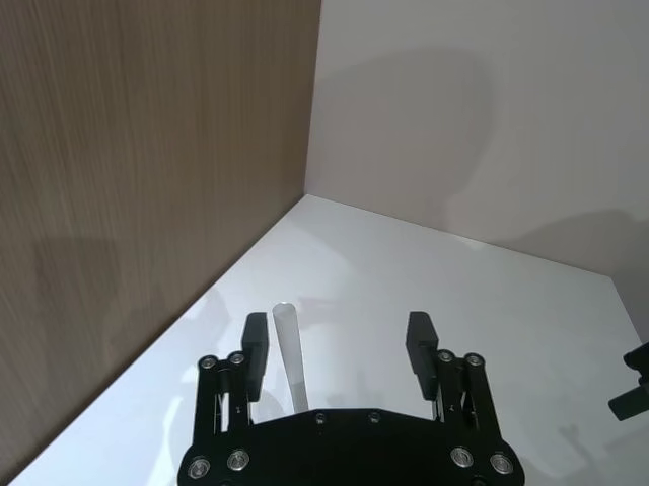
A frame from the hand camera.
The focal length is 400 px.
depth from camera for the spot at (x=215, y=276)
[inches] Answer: I'd estimate 19.6 inches.
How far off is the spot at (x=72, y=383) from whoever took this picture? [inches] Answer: Its depth is about 12.4 inches.
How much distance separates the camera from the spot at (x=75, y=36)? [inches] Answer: About 9.2 inches.
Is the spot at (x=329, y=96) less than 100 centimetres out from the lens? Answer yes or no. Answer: yes
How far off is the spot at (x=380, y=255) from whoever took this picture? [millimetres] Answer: The spot at (x=380, y=255) sits about 593 millimetres away.
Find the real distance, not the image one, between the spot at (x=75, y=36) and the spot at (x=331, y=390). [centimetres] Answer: Around 33.5 centimetres.
